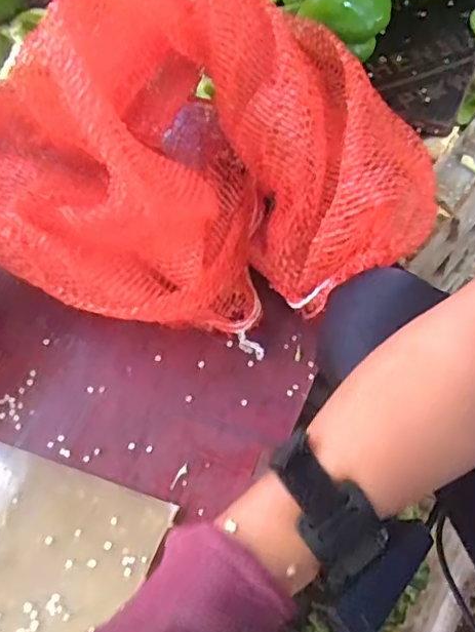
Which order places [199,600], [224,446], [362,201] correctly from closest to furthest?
[199,600], [362,201], [224,446]

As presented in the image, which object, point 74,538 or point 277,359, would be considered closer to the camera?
point 74,538

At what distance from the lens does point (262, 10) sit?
0.428 metres

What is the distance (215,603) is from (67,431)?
0.226m

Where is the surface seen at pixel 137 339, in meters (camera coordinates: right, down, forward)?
(-0.077, 0.019, 0.475)

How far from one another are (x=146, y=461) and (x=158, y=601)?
17.7 centimetres

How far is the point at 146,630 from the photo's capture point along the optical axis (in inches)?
9.86

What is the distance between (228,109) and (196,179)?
0.224 feet

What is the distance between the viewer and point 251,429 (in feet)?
1.402

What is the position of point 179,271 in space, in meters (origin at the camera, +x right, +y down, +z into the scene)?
(-0.040, -0.032, 0.423)

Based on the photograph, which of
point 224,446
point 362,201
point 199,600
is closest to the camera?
point 199,600

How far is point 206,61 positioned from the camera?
43.5 centimetres

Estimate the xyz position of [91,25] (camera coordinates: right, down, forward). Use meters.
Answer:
(-0.089, -0.181, 0.373)

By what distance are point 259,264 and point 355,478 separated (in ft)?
0.762

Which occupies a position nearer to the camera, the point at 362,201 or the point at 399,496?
the point at 399,496

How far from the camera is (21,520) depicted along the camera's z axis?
1.379 feet

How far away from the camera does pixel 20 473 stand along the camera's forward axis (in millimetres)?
438

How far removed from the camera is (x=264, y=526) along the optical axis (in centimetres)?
27.4

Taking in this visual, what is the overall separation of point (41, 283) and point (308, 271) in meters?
0.189

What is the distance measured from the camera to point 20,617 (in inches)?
15.47

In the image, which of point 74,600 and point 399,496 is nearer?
point 399,496

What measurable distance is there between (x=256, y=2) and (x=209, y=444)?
32.6 cm

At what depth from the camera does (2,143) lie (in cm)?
50.4
